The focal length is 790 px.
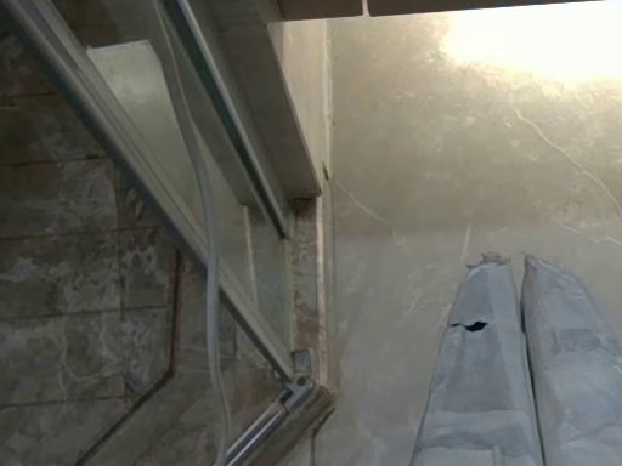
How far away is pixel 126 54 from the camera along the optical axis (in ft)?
1.22

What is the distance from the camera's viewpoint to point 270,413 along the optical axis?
628 millimetres

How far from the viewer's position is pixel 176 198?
400 millimetres

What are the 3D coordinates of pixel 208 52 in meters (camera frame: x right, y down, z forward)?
(-0.060, -0.105, 0.498)

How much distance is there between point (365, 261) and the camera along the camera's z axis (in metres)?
0.73

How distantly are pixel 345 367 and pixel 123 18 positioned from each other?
0.39m

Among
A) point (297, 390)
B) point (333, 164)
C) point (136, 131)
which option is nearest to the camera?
point (136, 131)

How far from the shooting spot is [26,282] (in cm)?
73.9

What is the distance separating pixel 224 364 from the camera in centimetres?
65.9

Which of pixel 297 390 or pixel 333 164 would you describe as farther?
pixel 333 164

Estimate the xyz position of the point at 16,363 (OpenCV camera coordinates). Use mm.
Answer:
(-247, 113, 698)

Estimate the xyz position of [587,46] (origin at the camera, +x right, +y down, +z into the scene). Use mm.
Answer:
(283, -193, 802)

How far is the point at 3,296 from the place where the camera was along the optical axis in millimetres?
735

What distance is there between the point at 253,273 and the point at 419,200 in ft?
0.74

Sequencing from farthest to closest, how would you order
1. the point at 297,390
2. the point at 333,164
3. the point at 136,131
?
the point at 333,164
the point at 297,390
the point at 136,131

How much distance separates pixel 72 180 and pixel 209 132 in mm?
314

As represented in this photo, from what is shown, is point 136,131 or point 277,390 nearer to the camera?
point 136,131

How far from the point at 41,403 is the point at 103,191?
0.21m

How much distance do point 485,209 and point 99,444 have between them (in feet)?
1.30

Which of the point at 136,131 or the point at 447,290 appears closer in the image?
the point at 136,131

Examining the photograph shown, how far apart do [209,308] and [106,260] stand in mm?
359

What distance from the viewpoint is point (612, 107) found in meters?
0.76

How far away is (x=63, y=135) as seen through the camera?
2.673 ft
